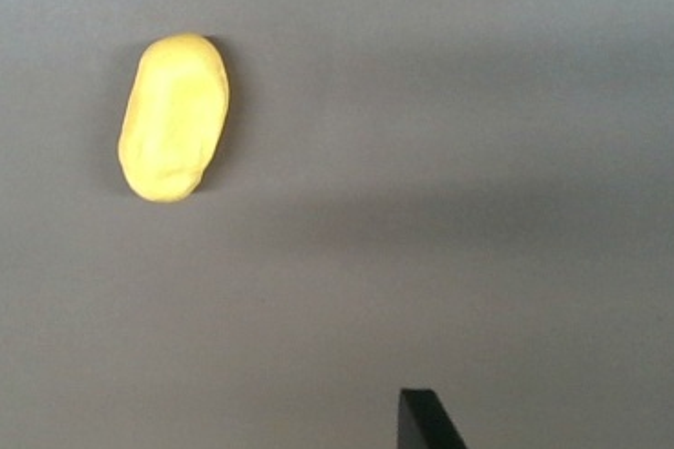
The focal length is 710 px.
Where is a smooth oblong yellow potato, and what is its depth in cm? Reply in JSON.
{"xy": [179, 97], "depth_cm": 36.5}
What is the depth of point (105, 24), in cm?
40.8
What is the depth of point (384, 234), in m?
0.424
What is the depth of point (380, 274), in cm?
42.8
